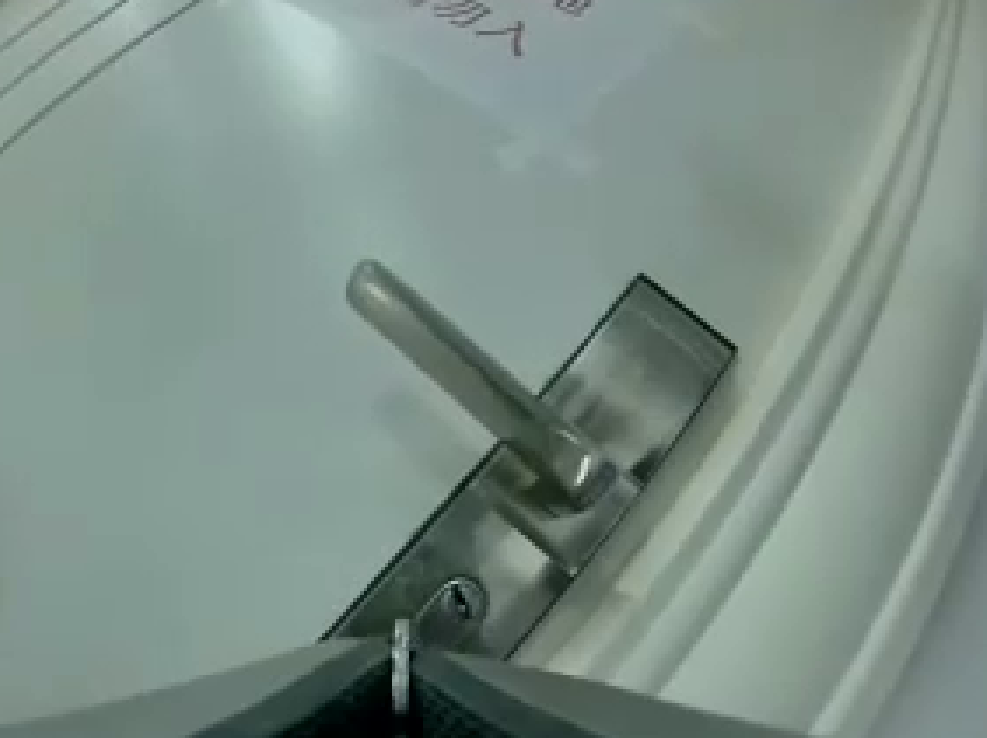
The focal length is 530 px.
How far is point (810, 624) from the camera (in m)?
0.183
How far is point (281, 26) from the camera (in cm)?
36.1
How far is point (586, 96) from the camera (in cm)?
33.2
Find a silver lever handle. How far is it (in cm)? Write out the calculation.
Pixel: (551, 449)
Edges: (352, 277), (601, 491)
Apparent size = √((601 − 352)² + (491 − 277)²) = 328 px
True size ≈ 12.8 cm
Distance from the camera = focal length × true size / apparent size = 530 × 12.8 / 328 = 20.7 cm
